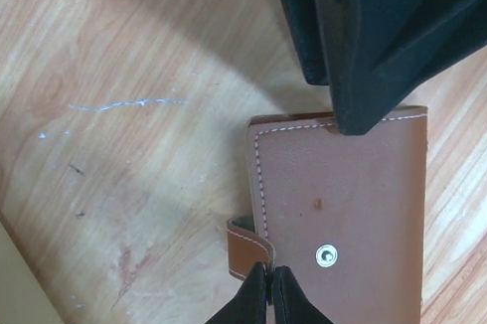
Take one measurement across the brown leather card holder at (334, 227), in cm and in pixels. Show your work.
Real span ~ 8.2 cm
Edges: (229, 222), (422, 228)
Apparent span = sqrt((422 - 229)**2 + (228 - 222)**2) = 193 px
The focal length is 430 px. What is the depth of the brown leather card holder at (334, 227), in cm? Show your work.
Distance from the camera = focal length * real span / apparent span = 430 * 8.2 / 193 = 18.3 cm
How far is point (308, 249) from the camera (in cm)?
16.7
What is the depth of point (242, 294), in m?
0.108
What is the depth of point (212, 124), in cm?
17.3
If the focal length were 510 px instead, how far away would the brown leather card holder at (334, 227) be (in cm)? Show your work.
Distance from the camera = focal length * real span / apparent span = 510 * 8.2 / 193 = 21.7 cm
